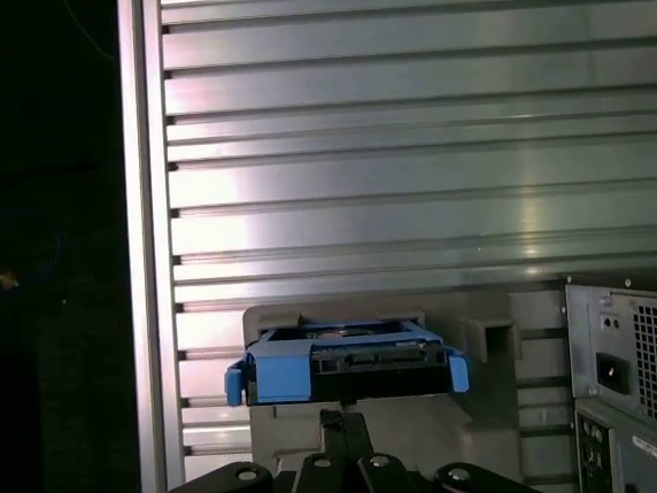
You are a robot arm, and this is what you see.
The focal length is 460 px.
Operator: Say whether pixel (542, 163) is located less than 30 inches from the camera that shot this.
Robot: yes
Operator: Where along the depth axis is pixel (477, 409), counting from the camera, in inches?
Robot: ~14.5 inches
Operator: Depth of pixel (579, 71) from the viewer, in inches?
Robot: ~15.2 inches
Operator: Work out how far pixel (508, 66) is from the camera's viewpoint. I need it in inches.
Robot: ~15.2 inches
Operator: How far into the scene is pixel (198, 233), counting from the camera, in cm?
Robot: ~37.9 centimetres
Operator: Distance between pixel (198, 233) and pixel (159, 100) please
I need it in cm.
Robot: ~11.9 centimetres
